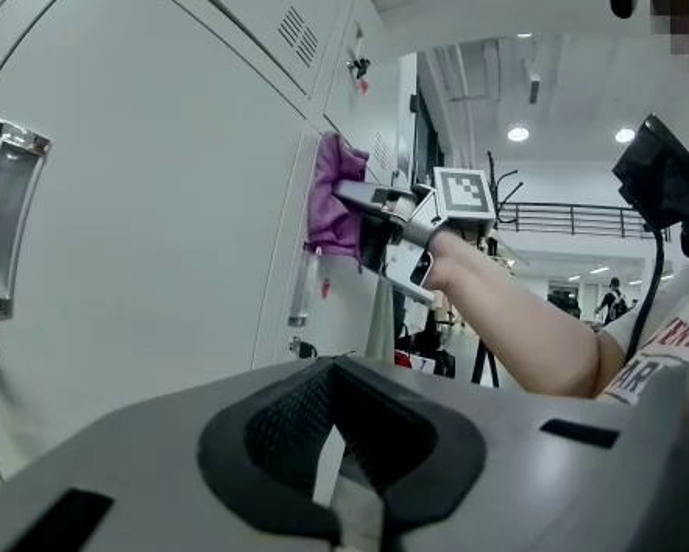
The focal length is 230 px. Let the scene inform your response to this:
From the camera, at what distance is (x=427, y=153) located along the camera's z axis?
180.73 inches

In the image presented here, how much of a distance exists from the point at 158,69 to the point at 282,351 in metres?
0.307

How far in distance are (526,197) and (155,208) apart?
7263 mm

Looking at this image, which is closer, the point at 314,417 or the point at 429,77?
the point at 314,417

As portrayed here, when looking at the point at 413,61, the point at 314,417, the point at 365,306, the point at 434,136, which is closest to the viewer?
the point at 314,417

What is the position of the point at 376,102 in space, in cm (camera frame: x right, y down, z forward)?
(7.3, -36.9, 42.0)

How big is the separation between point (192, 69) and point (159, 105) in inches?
1.78

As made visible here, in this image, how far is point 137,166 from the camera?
11.5 centimetres

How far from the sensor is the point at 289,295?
0.278 m

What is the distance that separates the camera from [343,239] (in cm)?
29.8

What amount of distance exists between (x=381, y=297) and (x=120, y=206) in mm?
953

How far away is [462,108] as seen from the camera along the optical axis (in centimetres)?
389.4

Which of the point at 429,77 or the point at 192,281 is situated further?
the point at 429,77

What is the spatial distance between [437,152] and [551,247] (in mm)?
3797

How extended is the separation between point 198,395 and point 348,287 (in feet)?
1.132

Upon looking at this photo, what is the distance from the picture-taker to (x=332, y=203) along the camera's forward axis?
285mm

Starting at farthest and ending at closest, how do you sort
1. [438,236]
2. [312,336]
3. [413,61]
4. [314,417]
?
1. [413,61]
2. [312,336]
3. [438,236]
4. [314,417]

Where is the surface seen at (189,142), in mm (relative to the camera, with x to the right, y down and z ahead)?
(-120, -101, 142)

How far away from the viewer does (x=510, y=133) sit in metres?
4.303

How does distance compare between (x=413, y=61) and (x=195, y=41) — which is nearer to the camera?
(x=195, y=41)

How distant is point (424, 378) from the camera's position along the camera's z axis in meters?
0.095

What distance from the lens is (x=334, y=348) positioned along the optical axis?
1.310 feet

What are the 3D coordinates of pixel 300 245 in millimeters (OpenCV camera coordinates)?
(-54, -37, 282)
